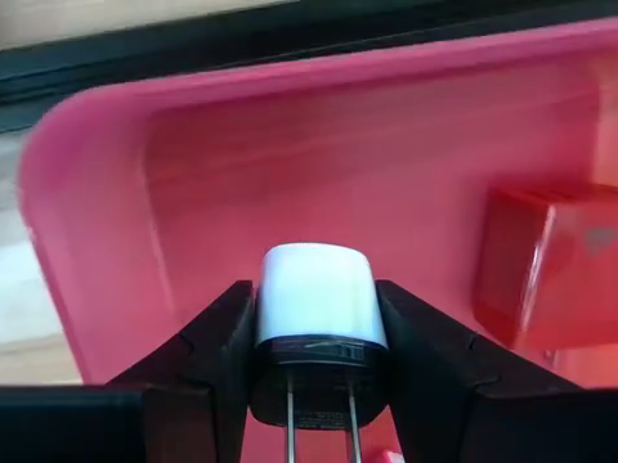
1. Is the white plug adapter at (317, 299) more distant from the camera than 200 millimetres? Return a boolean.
False
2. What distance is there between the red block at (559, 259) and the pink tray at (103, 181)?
152 millimetres.
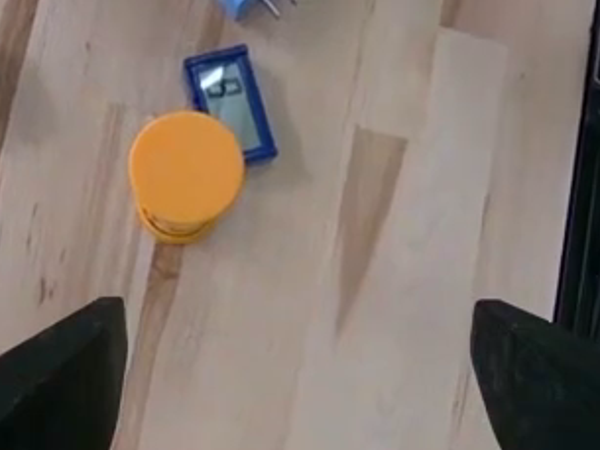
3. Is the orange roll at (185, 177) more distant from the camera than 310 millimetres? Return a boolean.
False
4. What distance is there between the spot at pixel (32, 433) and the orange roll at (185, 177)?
177 millimetres.
